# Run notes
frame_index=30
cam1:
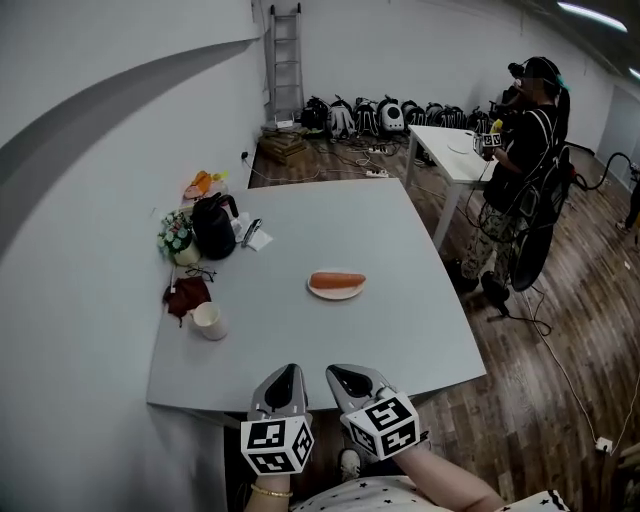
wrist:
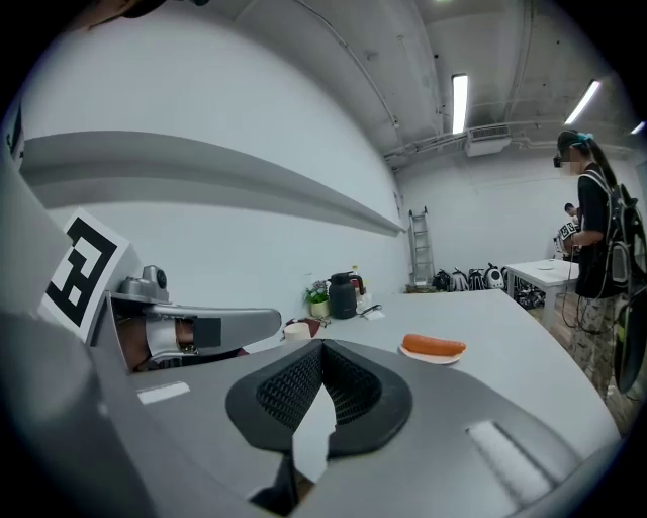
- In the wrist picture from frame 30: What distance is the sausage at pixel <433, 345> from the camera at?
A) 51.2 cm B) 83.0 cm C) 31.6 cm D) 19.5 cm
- C
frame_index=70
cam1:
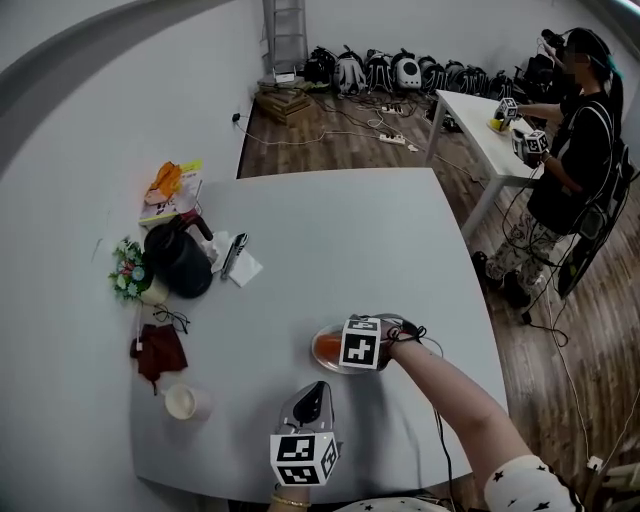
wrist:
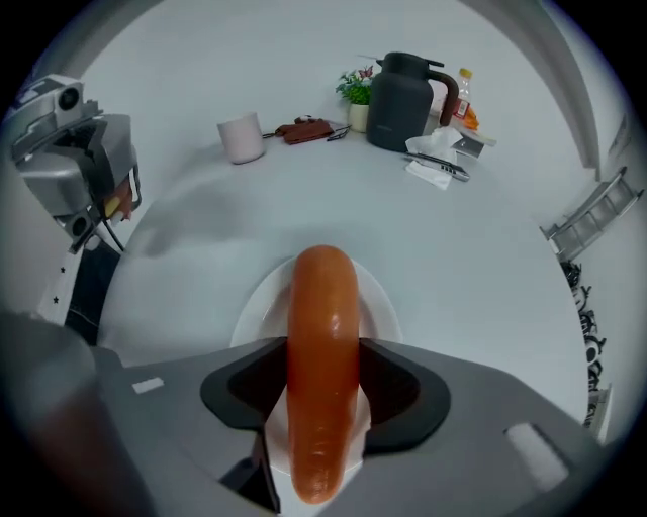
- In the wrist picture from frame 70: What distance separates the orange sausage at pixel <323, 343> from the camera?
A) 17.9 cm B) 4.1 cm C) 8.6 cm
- C
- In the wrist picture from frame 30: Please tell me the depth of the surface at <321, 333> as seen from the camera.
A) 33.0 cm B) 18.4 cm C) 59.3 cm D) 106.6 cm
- C
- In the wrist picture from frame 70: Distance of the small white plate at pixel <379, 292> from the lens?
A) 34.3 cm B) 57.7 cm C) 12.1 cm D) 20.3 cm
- C
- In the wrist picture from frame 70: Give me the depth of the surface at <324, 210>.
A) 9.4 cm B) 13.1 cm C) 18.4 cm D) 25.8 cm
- C
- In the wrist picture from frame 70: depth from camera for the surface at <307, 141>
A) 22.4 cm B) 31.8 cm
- B
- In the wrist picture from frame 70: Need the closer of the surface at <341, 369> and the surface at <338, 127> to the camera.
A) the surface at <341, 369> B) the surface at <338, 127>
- A
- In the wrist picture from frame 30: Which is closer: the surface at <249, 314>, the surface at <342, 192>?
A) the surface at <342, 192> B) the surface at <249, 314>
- B
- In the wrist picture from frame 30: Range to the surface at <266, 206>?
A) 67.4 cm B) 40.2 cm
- A
